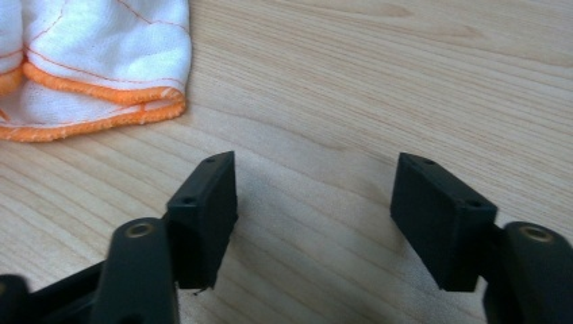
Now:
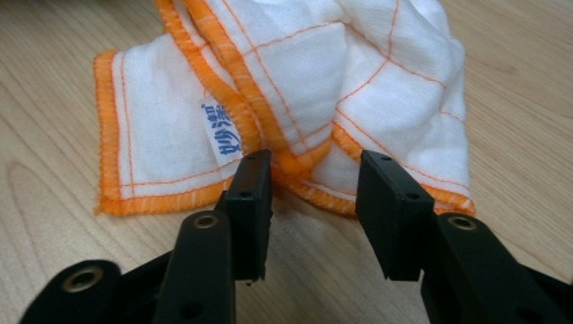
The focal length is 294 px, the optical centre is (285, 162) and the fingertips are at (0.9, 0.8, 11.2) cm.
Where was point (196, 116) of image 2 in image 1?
out of view
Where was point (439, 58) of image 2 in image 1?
out of view
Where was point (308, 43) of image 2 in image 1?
out of view
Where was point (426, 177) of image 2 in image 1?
[135, 83]
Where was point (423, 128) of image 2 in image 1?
[108, 39]
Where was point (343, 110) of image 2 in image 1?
[34, 46]
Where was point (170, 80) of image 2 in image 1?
out of view
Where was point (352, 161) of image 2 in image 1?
[51, 91]
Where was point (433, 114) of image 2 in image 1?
[127, 24]
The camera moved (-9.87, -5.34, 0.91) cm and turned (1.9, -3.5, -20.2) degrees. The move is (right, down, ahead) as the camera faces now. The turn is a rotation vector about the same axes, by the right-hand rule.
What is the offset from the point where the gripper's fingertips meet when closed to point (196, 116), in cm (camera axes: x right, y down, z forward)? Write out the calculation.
In image 1: out of view, so can't triangulate
Depth ≈ 12.3 cm
Right of the camera = (x - centre x) × depth / focal length = (196 - 285) × 12.3 / 294 = -3.7 cm
Down from the camera = (y - centre y) × depth / focal length = (116 - 162) × 12.3 / 294 = -1.9 cm
From the fingertips = (right, down, depth) - fingertips = (-3.7, -1.9, 12.3) - (0.9, 0.8, 11.2) = (-4.6, -2.7, 1.1) cm
Between the fingers? no
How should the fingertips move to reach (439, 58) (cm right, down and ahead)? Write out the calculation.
In image 1: out of view, so can't triangulate
Depth ≈ 11.0 cm
Right of the camera = (x - centre x) × depth / focal length = (439 - 285) × 11.0 / 294 = 5.8 cm
Down from the camera = (y - centre y) × depth / focal length = (58 - 162) × 11.0 / 294 = -3.9 cm
From the fingertips = (right, down, depth) - fingertips = (5.8, -3.9, 11.0) - (0.9, 0.8, 11.2) = (4.9, -4.7, -0.2) cm
Between the fingers? no
